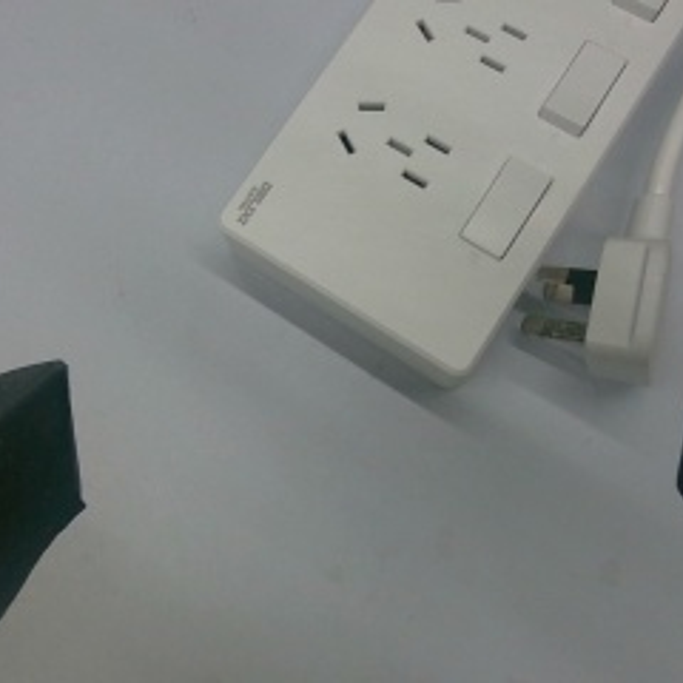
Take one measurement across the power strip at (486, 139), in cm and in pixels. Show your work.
Physical size ~ 8.3 cm
Opposite edges: (345, 47), (576, 198)
Size in pixels = sqrt((576 - 345)**2 + (198 - 47)**2) = 276 px
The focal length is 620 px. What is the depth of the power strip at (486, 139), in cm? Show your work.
Depth = focal length * physical size / size in pixels = 620 * 8.3 / 276 = 18.6 cm
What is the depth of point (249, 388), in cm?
19.7
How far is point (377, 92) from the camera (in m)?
0.186
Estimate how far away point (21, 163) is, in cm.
22.1
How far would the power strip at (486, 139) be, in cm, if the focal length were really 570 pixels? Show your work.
Depth = focal length * physical size / size in pixels = 570 * 8.3 / 276 = 17.1 cm
